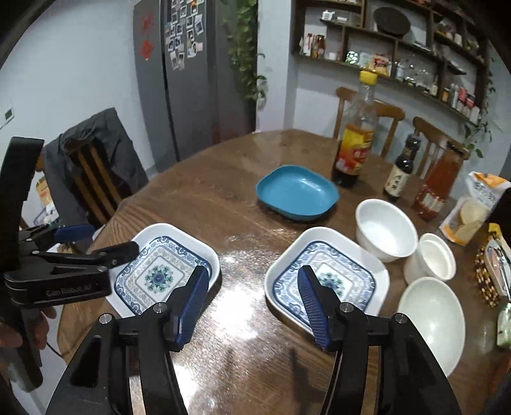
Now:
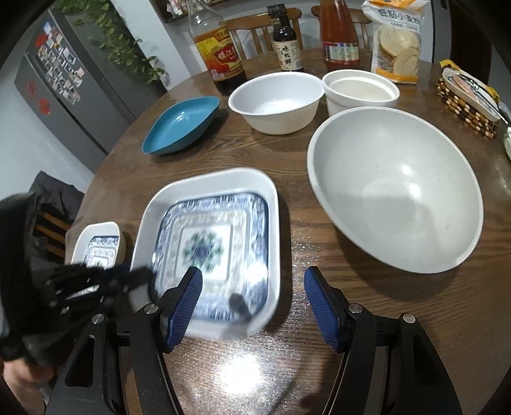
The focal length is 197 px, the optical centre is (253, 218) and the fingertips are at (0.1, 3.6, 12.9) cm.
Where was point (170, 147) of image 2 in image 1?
[290, 214]
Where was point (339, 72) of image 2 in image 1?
[431, 235]
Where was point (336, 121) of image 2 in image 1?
[418, 284]
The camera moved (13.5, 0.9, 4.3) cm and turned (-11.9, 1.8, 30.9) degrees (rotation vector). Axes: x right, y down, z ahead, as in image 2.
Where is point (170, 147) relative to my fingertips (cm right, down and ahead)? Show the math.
Match in image 1: (290, 214)
Lens distortion: too large to triangulate
Depth by eye ≈ 24.4 cm
Right of the camera ≈ -11.6 cm
Down from the camera ≈ -9.8 cm
Offset = (right, down, depth) - fingertips = (-11.6, -9.8, 24.4) - (0.1, 3.6, 12.9) = (-11.7, -13.4, 11.5) cm
If I closed now, would that point be between the fingertips? no
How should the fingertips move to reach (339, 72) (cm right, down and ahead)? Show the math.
Match in image 1: (431, 235)
Lens distortion: too large to triangulate
Depth by eye ≈ 16.7 cm
Right of the camera ≈ 10.0 cm
Down from the camera ≈ -17.0 cm
Offset = (right, down, depth) - fingertips = (10.0, -17.0, 16.7) - (0.1, 3.6, 12.9) = (9.9, -20.6, 3.8) cm
If I closed now, would that point be between the fingertips? no
